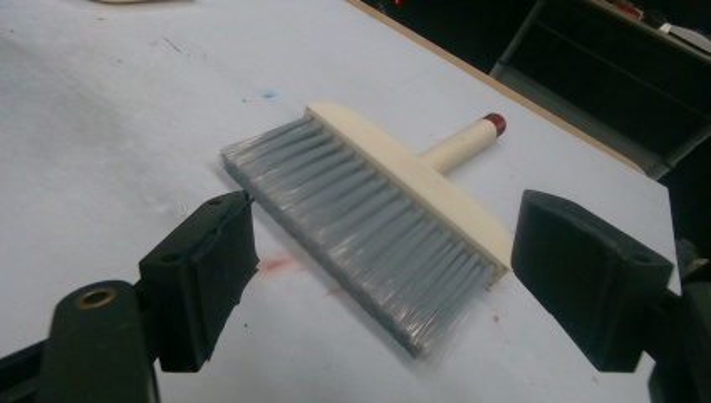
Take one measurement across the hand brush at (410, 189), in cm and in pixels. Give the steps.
Physical span ≈ 15.4 cm
Edges: (323, 102), (498, 278)
Apparent span = sqrt((498 - 323)^2 + (278 - 102)^2) = 248 px
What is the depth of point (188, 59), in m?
0.271
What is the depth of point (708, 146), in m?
1.323
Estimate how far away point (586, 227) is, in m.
0.078
